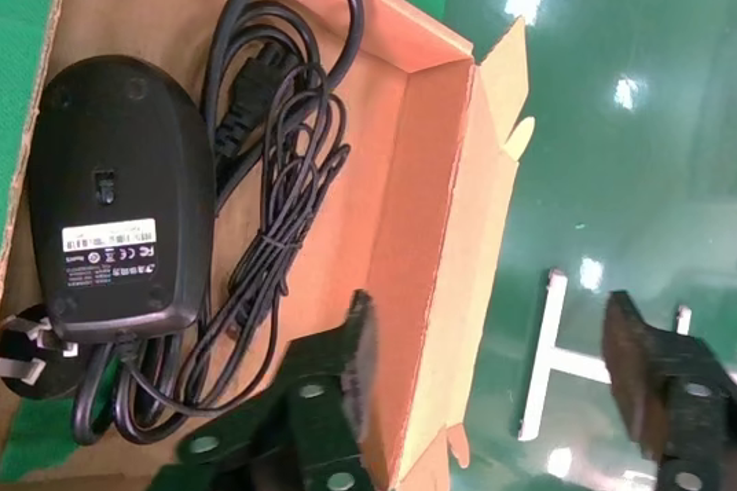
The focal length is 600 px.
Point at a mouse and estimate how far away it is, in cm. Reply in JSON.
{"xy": [116, 216], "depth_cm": 19.9}
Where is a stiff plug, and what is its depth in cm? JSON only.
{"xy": [29, 345], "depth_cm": 21.0}
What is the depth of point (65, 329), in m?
0.194
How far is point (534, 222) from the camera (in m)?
1.486
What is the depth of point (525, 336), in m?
1.737
